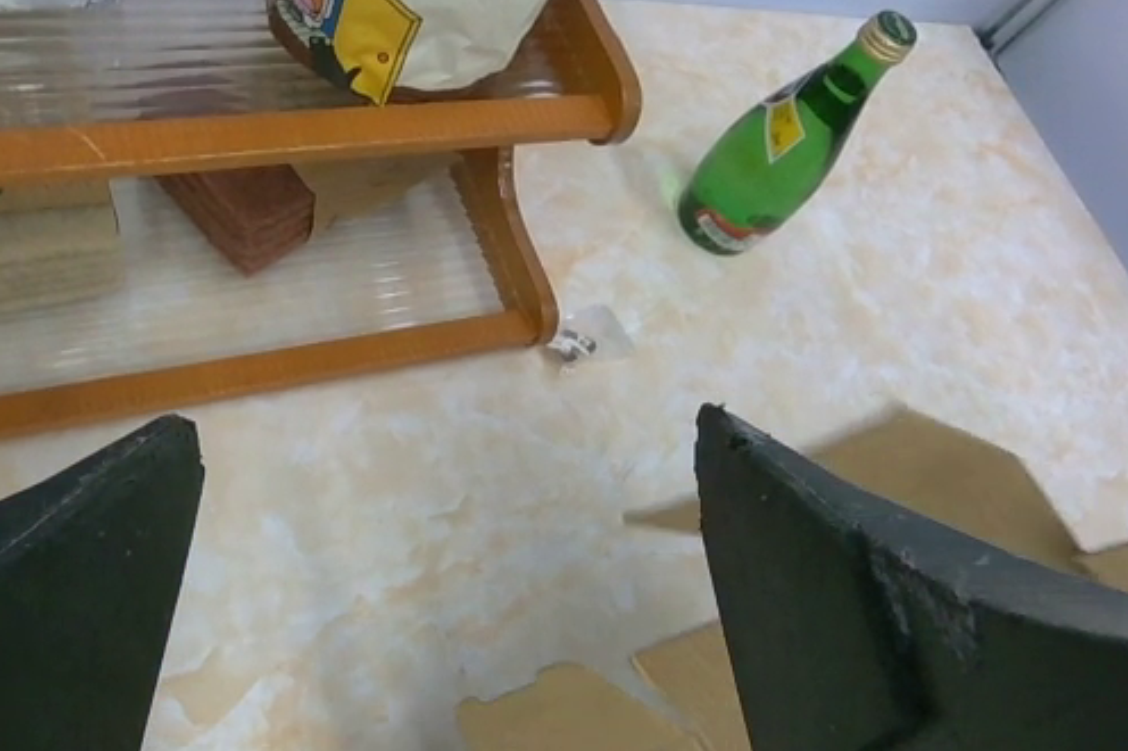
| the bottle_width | 56 mm |
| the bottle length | 186 mm |
